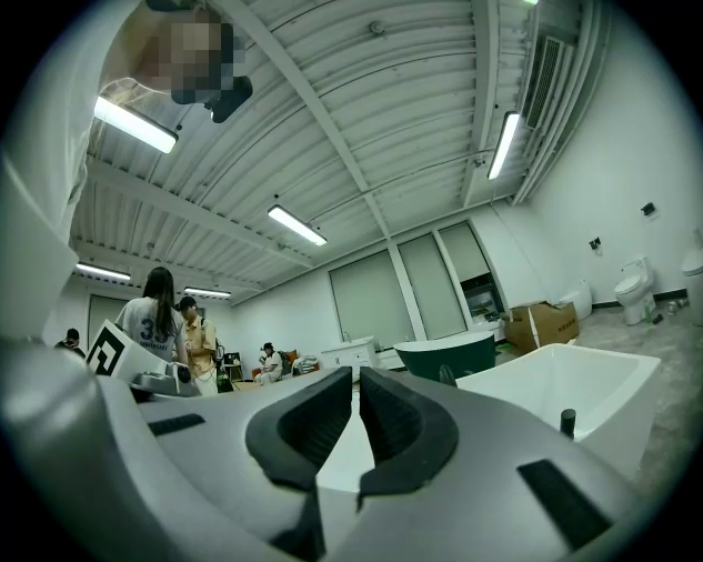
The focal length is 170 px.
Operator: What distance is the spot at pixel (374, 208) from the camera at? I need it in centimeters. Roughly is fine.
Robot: 251 cm.
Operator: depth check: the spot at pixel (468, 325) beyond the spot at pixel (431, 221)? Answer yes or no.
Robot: No.
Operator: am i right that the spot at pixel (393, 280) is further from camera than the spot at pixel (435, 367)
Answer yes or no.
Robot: Yes.
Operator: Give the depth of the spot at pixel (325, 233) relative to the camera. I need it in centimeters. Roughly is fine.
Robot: 315 cm.
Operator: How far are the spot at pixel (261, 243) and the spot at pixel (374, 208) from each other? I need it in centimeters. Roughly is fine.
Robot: 195 cm.
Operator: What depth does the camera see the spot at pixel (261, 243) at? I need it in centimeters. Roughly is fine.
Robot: 260 cm.
